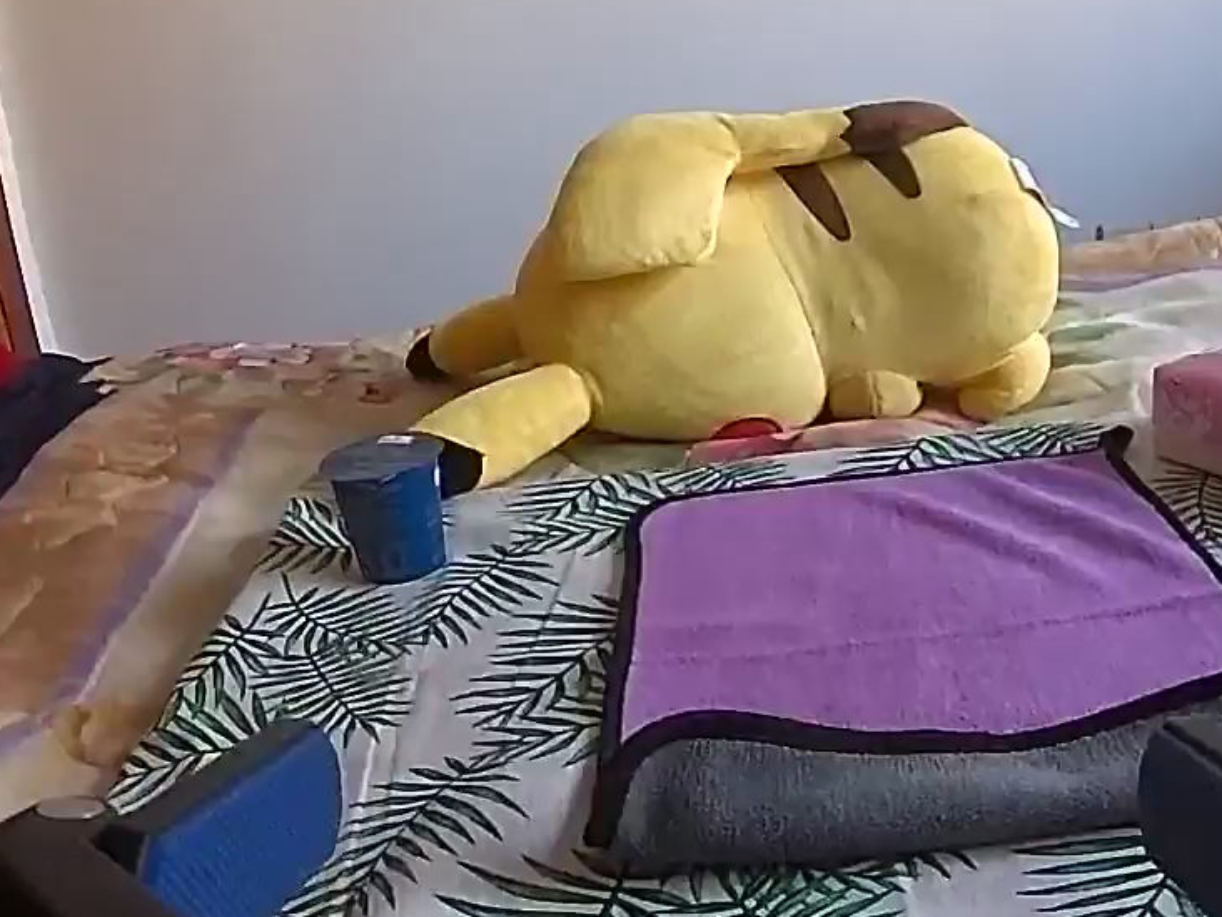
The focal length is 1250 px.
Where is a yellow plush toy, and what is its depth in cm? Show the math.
Position in the image: (785, 286)
Opposite edges: (513, 283), (1060, 259)
Apparent size = sqrt((1060 - 513)**2 + (283 - 259)**2) = 548 px
Actual size ~ 38.0 cm
Distance = focal length * actual size / apparent size = 1250 * 38.0 / 548 = 86.7 cm
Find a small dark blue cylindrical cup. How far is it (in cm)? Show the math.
Position in the image: (388, 513)
Opposite edges: (379, 437), (408, 583)
Apparent size = sqrt((408 - 379)**2 + (583 - 437)**2) = 149 px
Actual size ~ 8.0 cm
Distance = focal length * actual size / apparent size = 1250 * 8.0 / 149 = 67.1 cm
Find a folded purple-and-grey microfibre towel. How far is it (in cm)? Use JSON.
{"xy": [930, 603], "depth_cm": 56.7}
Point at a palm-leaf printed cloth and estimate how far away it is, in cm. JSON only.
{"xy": [469, 707], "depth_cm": 52.6}
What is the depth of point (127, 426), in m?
0.882
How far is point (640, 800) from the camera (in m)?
0.403
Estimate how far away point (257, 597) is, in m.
0.624
